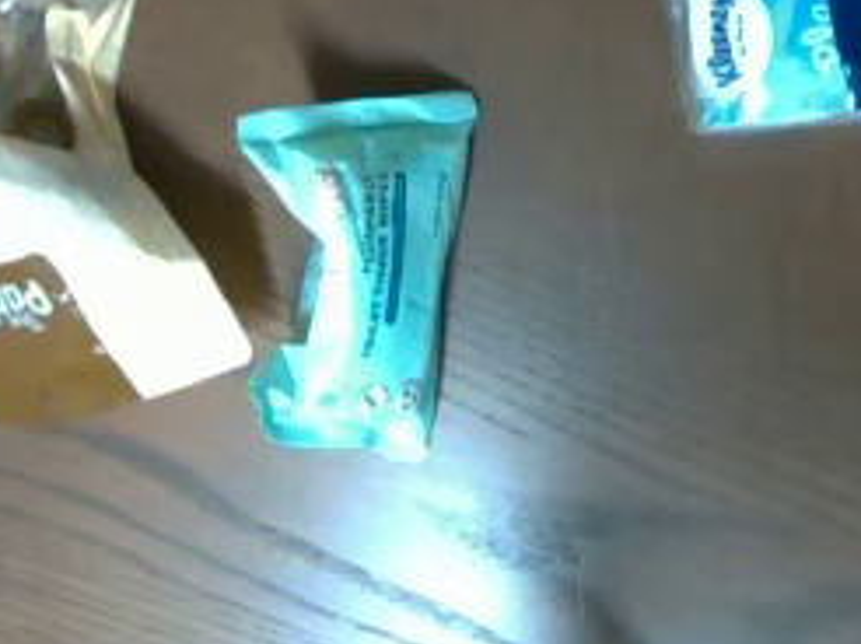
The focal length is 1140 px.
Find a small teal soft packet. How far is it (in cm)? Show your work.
Location: (358, 162)
Opposite edges: (358, 103), (358, 446)
Size in the image = 446 − 103 = 343 px
Actual size ≈ 11.6 cm
Depth = focal length × actual size / size in the image = 1140 × 11.6 / 343 = 38.6 cm
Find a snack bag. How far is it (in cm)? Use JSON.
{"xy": [47, 313], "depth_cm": 38.2}
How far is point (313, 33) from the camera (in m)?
0.415
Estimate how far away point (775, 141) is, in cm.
40.0
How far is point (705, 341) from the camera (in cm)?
40.5
